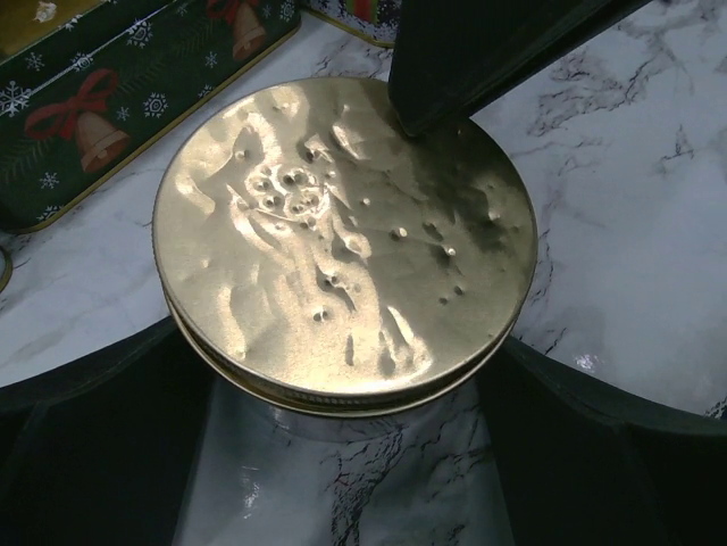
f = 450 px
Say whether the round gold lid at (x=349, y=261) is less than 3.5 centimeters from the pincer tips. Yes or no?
No
